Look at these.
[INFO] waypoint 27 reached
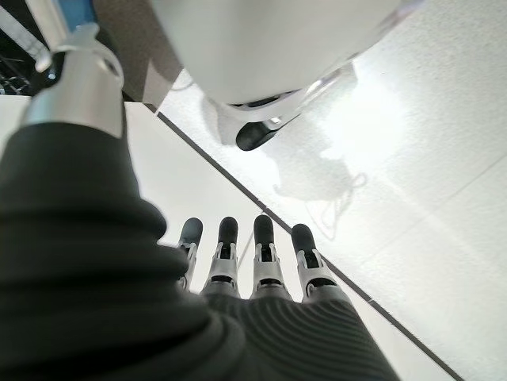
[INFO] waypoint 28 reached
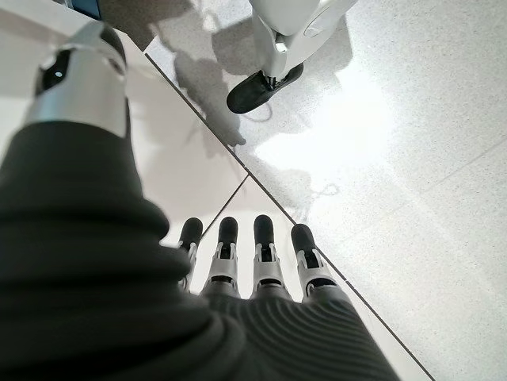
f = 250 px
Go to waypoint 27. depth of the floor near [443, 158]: 580 millimetres
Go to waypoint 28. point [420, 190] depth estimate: 596 millimetres
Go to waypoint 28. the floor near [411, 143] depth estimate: 574 millimetres
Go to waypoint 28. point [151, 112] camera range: 401 millimetres
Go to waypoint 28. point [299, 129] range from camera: 607 millimetres
